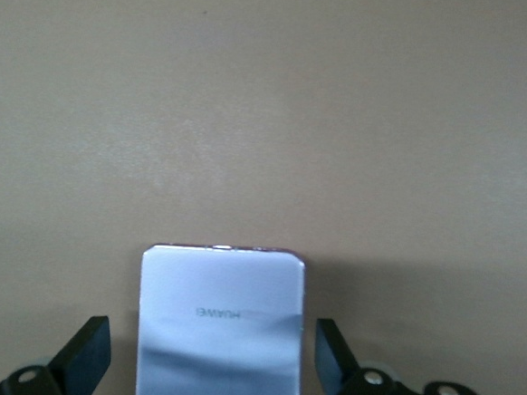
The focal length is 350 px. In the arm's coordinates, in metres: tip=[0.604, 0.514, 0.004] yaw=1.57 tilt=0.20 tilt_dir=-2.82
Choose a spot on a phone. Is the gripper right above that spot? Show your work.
Phone: at (222, 306)
Going straight down, the gripper lands at: (216, 327)
Error right in the picture ~ 0.004 m
Error up in the picture ~ 0.012 m
Picture right, in the arm's axes = (cos(yaw), sin(yaw)) = (cos(1.57), sin(1.57)) = (0.001, 1.000)
Picture up, in the arm's axes = (-sin(yaw), cos(yaw)) = (-1.000, 0.001)
Move = error right * picture right + error up * picture up = 0.004 * (0.001, 1.000) + 0.012 * (-1.000, 0.001) = (-0.012, 0.004) m
Goal = tip + move = (0.604, 0.514) + (-0.012, 0.004) = (0.592, 0.518) m
Length of the move = sqrt((-0.012)**2 + 0.004**2) = 0.013 m
Lined up (within 0.02 m)? 0.013 < 0.02, so yes
